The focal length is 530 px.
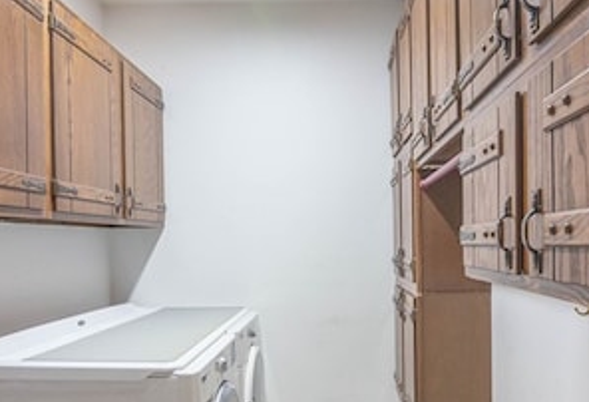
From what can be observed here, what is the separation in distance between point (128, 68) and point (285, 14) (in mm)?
992

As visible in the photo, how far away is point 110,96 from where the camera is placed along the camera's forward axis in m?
2.54

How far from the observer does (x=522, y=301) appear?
1.86 metres

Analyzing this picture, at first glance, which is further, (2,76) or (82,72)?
(82,72)

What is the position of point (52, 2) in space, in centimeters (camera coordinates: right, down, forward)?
(-87, -71, 208)

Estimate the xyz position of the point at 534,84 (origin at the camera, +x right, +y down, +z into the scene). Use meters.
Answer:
(0.42, -0.20, 0.91)

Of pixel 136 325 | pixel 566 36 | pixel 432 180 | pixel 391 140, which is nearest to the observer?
pixel 566 36

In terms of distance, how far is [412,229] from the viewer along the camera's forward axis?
7.44 ft

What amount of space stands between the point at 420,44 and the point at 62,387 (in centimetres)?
167

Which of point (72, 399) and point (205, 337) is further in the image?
point (205, 337)

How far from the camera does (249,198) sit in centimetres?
316

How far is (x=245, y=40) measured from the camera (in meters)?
3.22

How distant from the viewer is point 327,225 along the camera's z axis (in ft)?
10.2

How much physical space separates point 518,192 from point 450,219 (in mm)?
1291

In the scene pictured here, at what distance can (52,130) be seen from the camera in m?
2.01

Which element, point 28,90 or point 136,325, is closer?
point 28,90

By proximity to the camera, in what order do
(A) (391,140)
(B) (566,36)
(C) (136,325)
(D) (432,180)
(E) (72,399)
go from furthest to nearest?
(A) (391,140) → (C) (136,325) → (D) (432,180) → (E) (72,399) → (B) (566,36)

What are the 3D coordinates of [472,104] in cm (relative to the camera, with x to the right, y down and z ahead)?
(45, -24, 131)

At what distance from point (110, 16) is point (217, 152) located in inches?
40.0

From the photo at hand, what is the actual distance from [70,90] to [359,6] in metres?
1.75

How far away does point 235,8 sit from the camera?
3245 mm

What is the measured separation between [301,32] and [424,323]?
186cm

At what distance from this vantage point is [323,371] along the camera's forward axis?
3055 millimetres
